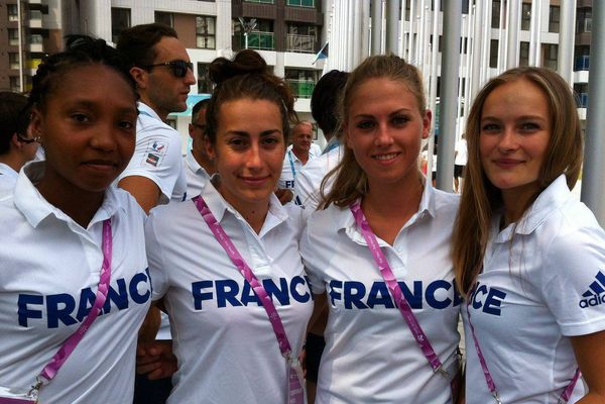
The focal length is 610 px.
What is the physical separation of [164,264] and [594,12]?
6.24 ft

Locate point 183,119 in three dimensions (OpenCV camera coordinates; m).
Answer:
(-5.00, -3.44, 25.66)

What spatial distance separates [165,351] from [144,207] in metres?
0.76

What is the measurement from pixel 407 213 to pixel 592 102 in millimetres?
917

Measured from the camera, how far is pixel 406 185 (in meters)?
2.17

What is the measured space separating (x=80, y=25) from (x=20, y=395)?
7077 millimetres

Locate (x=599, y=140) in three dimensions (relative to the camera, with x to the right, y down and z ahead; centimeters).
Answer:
(115, -24, 238)

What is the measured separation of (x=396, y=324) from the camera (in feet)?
6.48

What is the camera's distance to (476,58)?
7.83 metres

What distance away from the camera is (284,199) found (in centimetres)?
265

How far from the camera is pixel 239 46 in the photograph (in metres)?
30.9

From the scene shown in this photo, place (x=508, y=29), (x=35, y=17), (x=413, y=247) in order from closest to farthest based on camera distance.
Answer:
(x=413, y=247), (x=508, y=29), (x=35, y=17)

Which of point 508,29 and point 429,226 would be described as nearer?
point 429,226

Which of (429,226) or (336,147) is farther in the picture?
(336,147)

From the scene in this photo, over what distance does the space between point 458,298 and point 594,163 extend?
2.88 ft

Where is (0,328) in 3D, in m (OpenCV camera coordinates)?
(-0.79, 0.33, 1.59)

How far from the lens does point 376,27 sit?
604 centimetres

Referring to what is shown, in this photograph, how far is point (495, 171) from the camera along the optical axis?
1.91m

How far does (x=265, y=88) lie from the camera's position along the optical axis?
2.16 metres

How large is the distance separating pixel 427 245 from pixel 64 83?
124 centimetres

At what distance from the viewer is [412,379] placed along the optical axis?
78.3 inches

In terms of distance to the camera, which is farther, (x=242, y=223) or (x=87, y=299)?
(x=242, y=223)

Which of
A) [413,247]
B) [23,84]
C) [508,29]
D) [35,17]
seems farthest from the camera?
[35,17]
